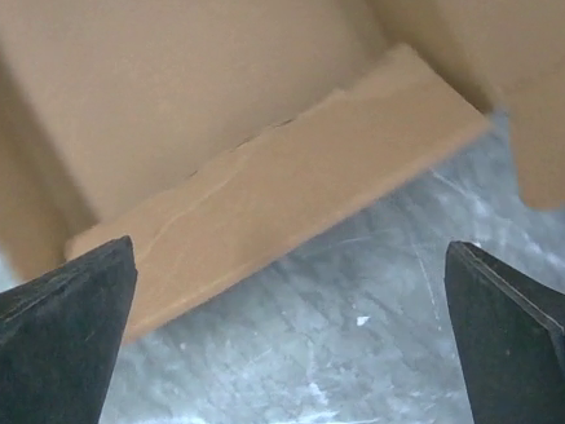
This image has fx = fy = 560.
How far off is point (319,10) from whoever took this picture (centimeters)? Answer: I'd say 26.7cm.
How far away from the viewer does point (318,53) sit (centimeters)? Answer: Close to 26.9cm.
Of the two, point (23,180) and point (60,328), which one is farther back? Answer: That would be point (23,180).
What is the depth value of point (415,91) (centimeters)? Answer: That's 23.5cm.
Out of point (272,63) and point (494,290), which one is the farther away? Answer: Farther: point (272,63)
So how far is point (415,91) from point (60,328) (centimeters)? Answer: I'd say 17.6cm.
